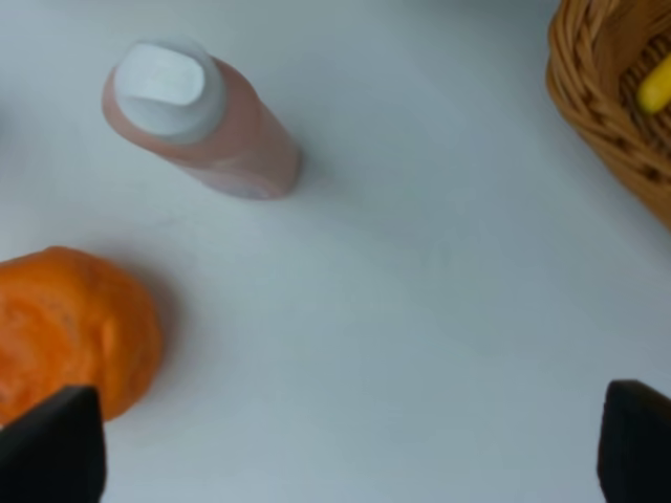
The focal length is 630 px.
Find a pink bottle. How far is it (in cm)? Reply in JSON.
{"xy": [199, 121], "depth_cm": 16.4}
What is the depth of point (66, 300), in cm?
22.0
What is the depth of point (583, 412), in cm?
26.3
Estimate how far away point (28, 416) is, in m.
0.103
